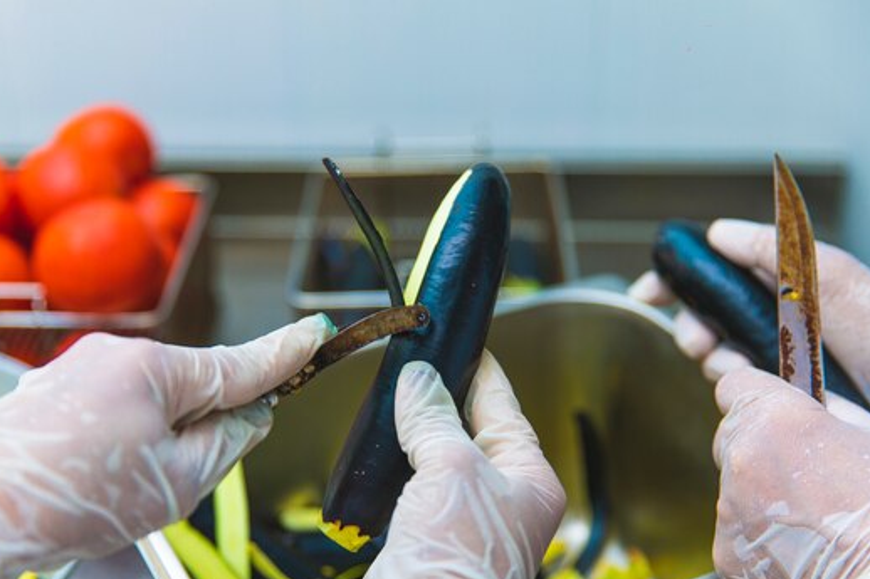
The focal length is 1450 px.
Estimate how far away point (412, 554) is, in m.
0.632
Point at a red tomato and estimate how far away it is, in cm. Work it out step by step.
Pixel: (99, 259)
Edges: (34, 244), (163, 274)
Span in pixels = sqrt((163 - 34)^2 + (274 - 244)^2) = 132 px
Actual span ≈ 8.6 cm
Distance from the camera = focal length * actual span / span in pixels = 1450 * 8.6 / 132 = 94.5 cm
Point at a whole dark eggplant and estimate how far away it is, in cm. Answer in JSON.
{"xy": [731, 301], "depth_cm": 78.1}
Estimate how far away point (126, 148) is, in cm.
102.6
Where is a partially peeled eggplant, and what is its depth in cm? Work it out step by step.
Pixel: (440, 344)
Edges: (343, 546), (501, 173)
Span in pixels = sqrt((501 - 343)^2 + (546 - 173)^2) = 405 px
Actual span ≈ 18.9 cm
Distance from the camera = focal length * actual span / span in pixels = 1450 * 18.9 / 405 = 67.7 cm
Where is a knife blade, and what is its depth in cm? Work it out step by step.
Pixel: (796, 289)
Edges: (776, 155), (808, 395)
Span in pixels = sqrt((808 - 776)^2 + (395 - 155)^2) = 242 px
Actual span ≈ 11.4 cm
Distance from the camera = focal length * actual span / span in pixels = 1450 * 11.4 / 242 = 68.3 cm
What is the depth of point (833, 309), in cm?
77.2
